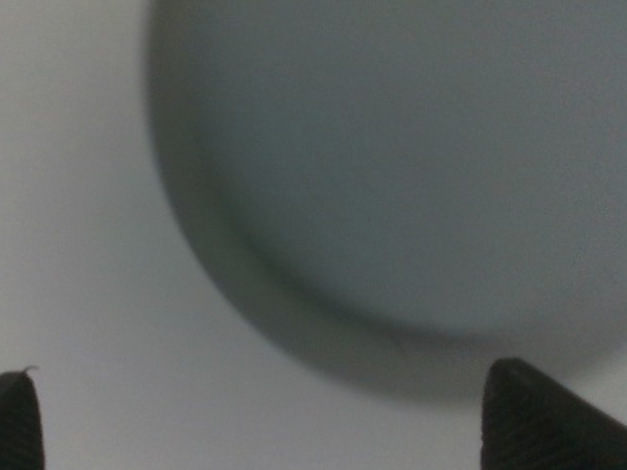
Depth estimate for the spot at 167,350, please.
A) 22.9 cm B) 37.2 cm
A) 22.9 cm
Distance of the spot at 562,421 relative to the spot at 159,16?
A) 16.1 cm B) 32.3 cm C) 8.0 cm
A) 16.1 cm
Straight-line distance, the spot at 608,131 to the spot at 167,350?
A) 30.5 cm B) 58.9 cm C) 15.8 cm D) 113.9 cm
C) 15.8 cm
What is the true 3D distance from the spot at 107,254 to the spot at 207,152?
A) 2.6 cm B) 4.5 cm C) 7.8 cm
B) 4.5 cm
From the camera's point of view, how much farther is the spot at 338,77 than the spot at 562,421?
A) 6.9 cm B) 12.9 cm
B) 12.9 cm
